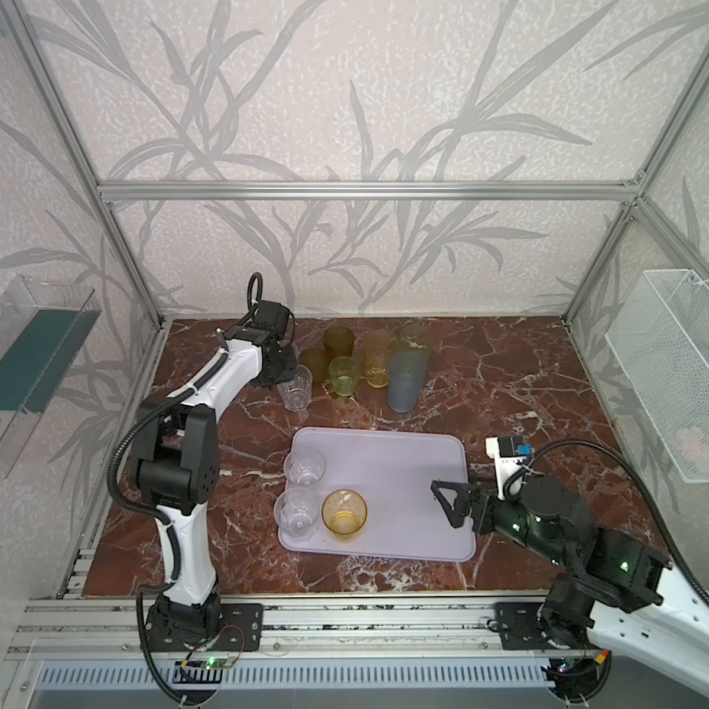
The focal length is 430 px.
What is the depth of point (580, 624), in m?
0.63
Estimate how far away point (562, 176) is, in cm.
97.5
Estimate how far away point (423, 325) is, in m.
1.23
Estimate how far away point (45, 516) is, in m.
0.83
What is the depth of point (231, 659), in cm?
71.6
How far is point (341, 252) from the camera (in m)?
1.13
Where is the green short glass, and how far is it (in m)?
(345, 370), 1.072 m
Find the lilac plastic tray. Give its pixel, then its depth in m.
(396, 472), 0.967 m
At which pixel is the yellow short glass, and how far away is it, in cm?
(345, 511), 86.9 cm
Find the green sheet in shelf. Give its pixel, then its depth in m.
(46, 348), 0.676 m
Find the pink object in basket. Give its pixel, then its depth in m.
(692, 441), 0.768 m
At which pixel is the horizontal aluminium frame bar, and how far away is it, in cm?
(602, 191), 96.9 cm
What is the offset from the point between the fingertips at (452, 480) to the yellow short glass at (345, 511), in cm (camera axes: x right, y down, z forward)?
-18.1, 10.0, 13.3
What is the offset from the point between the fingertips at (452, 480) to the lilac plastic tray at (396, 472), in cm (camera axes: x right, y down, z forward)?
-6.8, 4.9, 23.1
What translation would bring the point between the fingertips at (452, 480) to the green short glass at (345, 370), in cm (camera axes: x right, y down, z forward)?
-18.1, -17.4, 33.6
